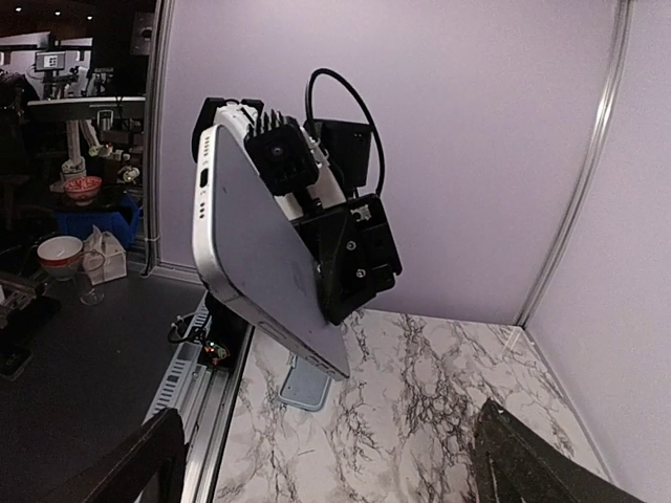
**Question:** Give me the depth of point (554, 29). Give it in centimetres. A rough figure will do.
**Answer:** Around 62 centimetres.

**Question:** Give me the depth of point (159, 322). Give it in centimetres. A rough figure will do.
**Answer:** Around 67 centimetres.

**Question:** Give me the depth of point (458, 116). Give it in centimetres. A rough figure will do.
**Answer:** Around 72 centimetres.

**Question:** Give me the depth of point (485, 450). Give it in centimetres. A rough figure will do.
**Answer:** Around 8 centimetres.

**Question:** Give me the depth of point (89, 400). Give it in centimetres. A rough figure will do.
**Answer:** Around 46 centimetres.

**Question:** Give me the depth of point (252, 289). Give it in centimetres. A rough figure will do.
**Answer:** Around 11 centimetres.

